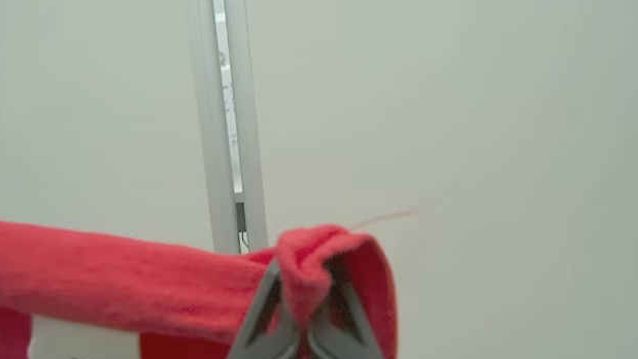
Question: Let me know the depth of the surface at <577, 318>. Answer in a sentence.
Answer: The surface at <577, 318> sits about 675mm away.

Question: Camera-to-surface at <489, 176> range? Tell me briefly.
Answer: Around 695mm.

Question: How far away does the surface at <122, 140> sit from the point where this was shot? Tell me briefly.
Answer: Estimated at 748mm.

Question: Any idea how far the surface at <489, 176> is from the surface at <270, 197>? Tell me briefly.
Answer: Best guess: 298mm.

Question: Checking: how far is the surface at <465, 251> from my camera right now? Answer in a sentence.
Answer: The surface at <465, 251> sits about 696mm away.

